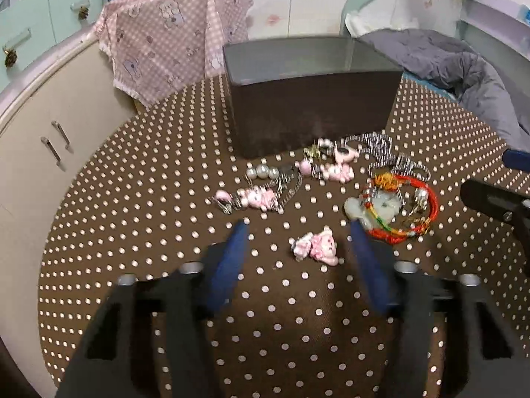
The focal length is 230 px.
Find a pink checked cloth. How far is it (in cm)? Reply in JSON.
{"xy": [163, 42], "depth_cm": 66.3}
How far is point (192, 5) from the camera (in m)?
0.60
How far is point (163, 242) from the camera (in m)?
0.13
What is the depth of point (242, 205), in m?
0.15
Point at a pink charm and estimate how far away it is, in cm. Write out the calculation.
Pixel: (341, 173)
Endpoints: (322, 173), (354, 173)
Span in the image = 354 - 322 = 32 px
Actual span ≈ 2.4 cm
Depth = focal length · actual span / span in the image = 230 · 2.4 / 32 = 17.2 cm
